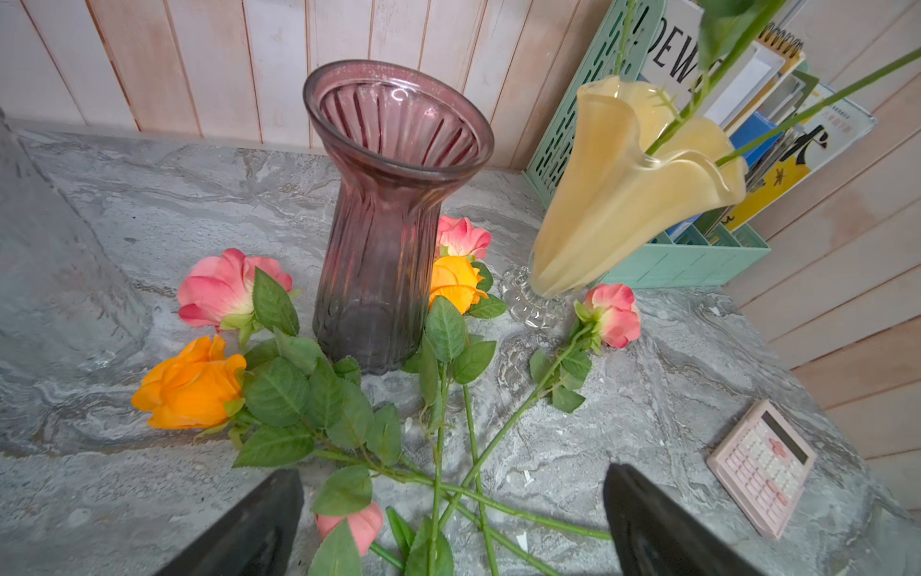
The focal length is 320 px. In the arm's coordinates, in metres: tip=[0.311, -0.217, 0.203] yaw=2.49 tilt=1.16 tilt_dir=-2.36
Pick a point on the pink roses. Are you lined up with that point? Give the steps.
Pink roses: pixel (224, 289)
Spot straight below the gripper: (382, 530)
Offset right in the image ≈ -0.149 m
Offset up in the image ≈ 0.148 m
Image right, in the arm's axes = (cos(yaw), sin(yaw)) = (cos(2.49), sin(2.49)) = (-0.795, 0.606)
Image up, in the arm's axes = (-sin(yaw), cos(yaw)) = (-0.606, -0.795)
Move = offset right * image right + offset up * image up = -0.149 * (-0.795, 0.606) + 0.148 * (-0.606, -0.795) = (0.029, -0.208) m
Target = tip + move = (0.311, -0.217) + (0.029, -0.208) = (0.340, -0.425) m
Distance to move = sqrt(0.029^2 + (-0.208)^2) = 0.210 m
Lined up (within 0.02 m)? 0.210 >= 0.02, so no
